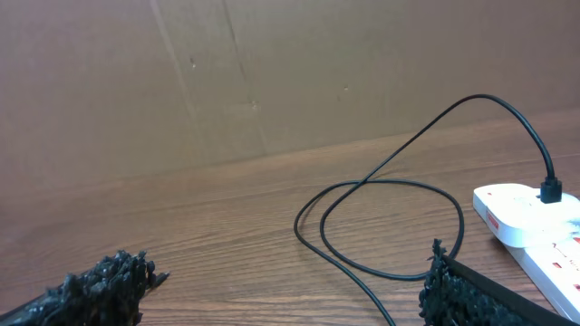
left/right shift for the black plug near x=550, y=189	Right 22.9 cm.
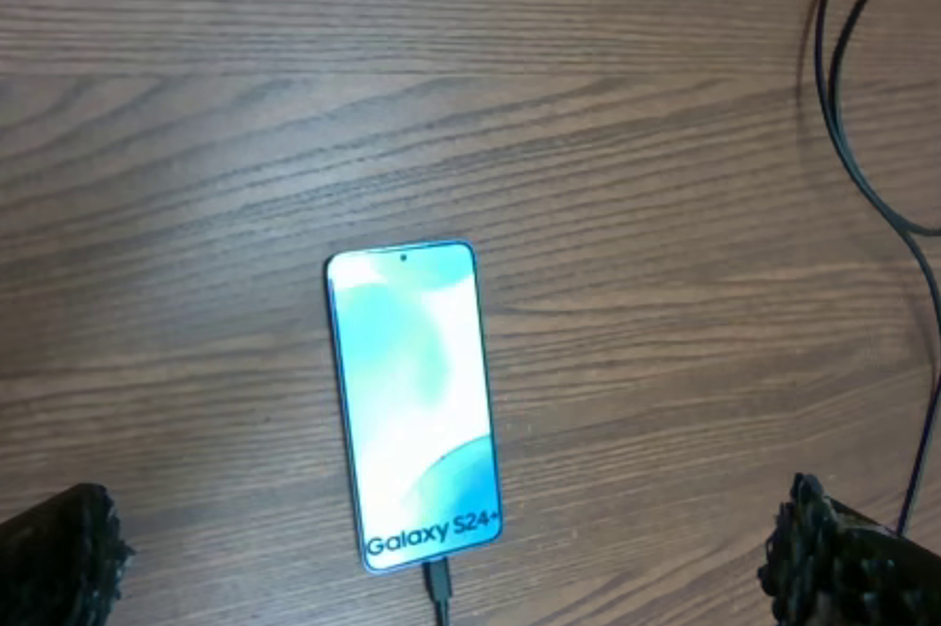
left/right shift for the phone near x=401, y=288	Left 2.7 cm.
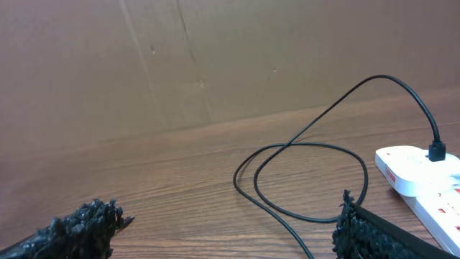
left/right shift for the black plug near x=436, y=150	Right 22.9 cm.
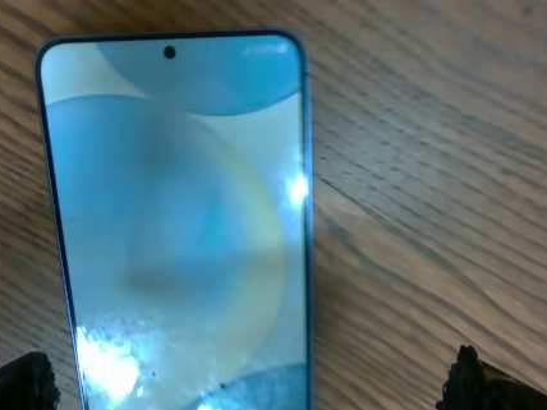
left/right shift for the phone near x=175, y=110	Left 2.2 cm.
